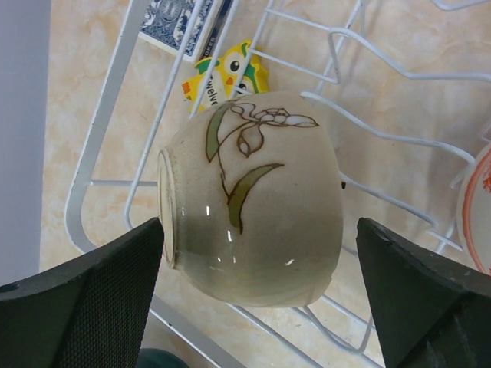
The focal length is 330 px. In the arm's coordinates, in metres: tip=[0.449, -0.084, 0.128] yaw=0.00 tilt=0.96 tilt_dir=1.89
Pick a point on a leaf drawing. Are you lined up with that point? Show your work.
Leaf drawing: pixel (236, 202)
Where the gripper would land, going straight down: (260, 227)
Error right in the image ≈ 0.001 m
Error up in the image ≈ 0.011 m
Image right, in the arm's axes = (cos(yaw), sin(yaw)) = (cos(0.00), sin(0.00)) = (1.000, 0.000)
Image up, in the arm's axes = (-sin(yaw), cos(yaw)) = (0.000, 1.000)
Move = error right × image right + error up × image up = 0.001 × (1.000, 0.000) + 0.011 × (0.000, 1.000) = (0.001, 0.011) m
Goal = tip + move = (0.449, -0.084) + (0.001, 0.011) = (0.450, -0.073) m
Distance to move = √(0.001² + 0.011²) = 0.011 m
Lined up (within 0.02 m)? 0.011 < 0.02, so yes
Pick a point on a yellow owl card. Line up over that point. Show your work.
Yellow owl card: pixel (229, 73)
Where the gripper would land, going straight down: (260, 227)
Error right in the image ≈ -0.064 m
Error up in the image ≈ 0.107 m
Image right, in the arm's axes = (cos(yaw), sin(yaw)) = (cos(0.00), sin(0.00)) = (1.000, 0.000)
Image up, in the arm's axes = (-sin(yaw), cos(yaw)) = (0.000, 1.000)
Move = error right × image right + error up × image up = -0.064 × (1.000, 0.000) + 0.107 × (0.000, 1.000) = (-0.064, 0.107) m
Goal = tip + move = (0.449, -0.084) + (-0.064, 0.107) = (0.385, 0.023) m
Distance to move = √((-0.064)² + 0.107²) = 0.125 m
Lined up before the move (within 0.02 m)? 0.125 ≥ 0.02, so no
